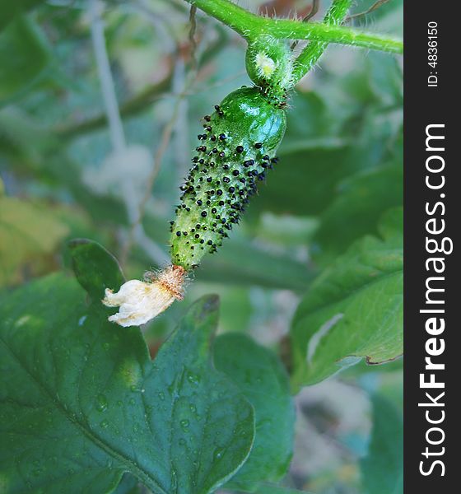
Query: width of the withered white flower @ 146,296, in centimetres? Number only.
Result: 1.0
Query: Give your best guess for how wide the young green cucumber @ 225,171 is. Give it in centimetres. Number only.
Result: 1.7
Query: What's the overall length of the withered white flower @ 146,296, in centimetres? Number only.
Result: 2.1
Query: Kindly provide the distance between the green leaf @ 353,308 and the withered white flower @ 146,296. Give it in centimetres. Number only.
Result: 7.4
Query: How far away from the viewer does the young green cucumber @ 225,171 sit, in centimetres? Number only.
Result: 24.2
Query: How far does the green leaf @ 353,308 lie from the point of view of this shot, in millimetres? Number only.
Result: 287
